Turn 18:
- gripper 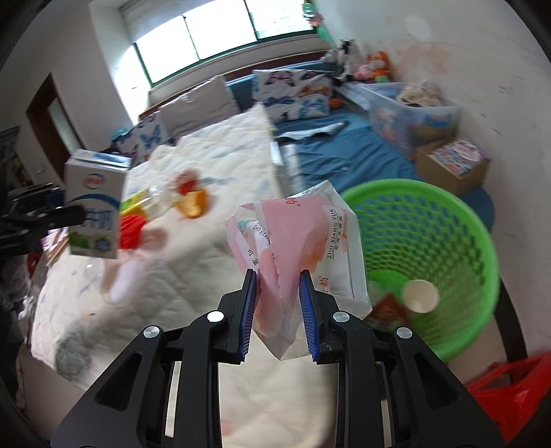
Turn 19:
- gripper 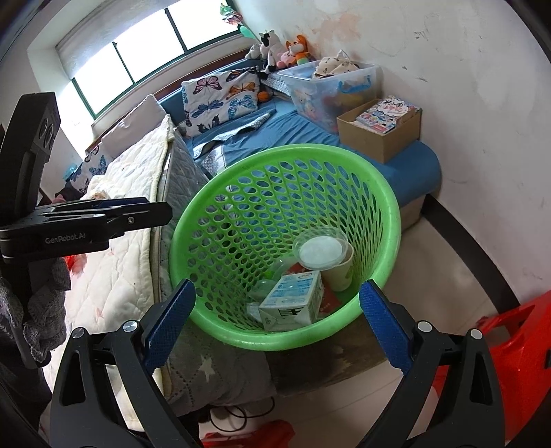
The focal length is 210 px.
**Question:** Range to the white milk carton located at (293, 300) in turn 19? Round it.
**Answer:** 10 inches.

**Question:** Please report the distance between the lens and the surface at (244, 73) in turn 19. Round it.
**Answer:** 50 inches.

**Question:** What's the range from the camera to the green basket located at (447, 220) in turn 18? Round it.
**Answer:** 10 inches.

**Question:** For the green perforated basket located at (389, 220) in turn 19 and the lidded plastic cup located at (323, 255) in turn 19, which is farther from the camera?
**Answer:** The lidded plastic cup.

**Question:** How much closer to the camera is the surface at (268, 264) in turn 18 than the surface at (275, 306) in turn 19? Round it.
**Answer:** 5 inches.

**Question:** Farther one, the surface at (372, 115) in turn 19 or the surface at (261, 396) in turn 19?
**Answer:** The surface at (372, 115) in turn 19.

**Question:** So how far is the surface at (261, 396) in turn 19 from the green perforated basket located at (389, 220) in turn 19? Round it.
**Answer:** 14 inches.

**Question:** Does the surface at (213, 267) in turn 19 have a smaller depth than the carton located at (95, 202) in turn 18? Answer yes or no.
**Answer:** No.

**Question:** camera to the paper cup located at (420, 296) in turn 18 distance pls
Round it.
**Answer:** 12 inches.

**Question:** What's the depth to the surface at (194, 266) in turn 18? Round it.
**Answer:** 9 inches.

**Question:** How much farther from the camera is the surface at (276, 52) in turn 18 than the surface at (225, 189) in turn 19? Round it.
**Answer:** 54 inches.

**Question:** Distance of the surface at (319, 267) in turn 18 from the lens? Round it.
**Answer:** 5 inches.

